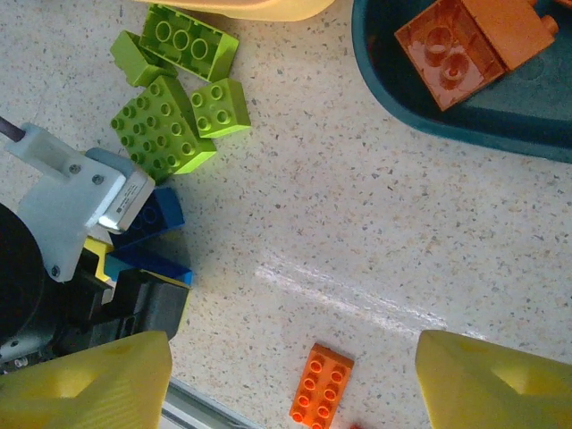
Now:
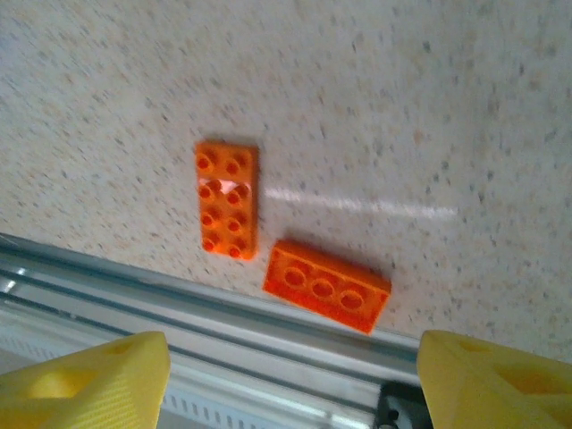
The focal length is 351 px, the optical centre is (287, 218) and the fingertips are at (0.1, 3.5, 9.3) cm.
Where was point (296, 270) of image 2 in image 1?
out of view
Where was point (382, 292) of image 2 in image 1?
out of view
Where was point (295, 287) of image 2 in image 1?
out of view
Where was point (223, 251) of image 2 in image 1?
[308, 424]
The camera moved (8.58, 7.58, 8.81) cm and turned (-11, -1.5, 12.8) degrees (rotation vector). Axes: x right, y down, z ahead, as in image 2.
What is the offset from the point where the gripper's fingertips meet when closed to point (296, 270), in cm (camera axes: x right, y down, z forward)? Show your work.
Match in image 1: out of view, so can't triangulate
Depth ~ 18.4 cm
Right of the camera = (x - centre x) * depth / focal length = (296 - 287) * 18.4 / 351 = 0.5 cm
Down from the camera = (y - centre y) * depth / focal length = (270 - 218) * 18.4 / 351 = 2.7 cm
Offset = (right, down, depth) - fingertips = (0.5, 2.7, 18.4) - (0.1, 3.5, 9.3) = (0.4, -0.8, 9.1) cm
Would closing now pinch that exact spot? no
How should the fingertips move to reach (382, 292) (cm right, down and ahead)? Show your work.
Match in image 1: out of view, so can't triangulate
Depth ~ 17.3 cm
Right of the camera = (x - centre x) * depth / focal length = (382 - 287) * 17.3 / 351 = 4.7 cm
Down from the camera = (y - centre y) * depth / focal length = (292 - 218) * 17.3 / 351 = 3.6 cm
Offset = (right, down, depth) - fingertips = (4.7, 3.6, 17.3) - (0.1, 3.5, 9.3) = (4.6, 0.1, 8.0) cm
Would closing now pinch that exact spot? no
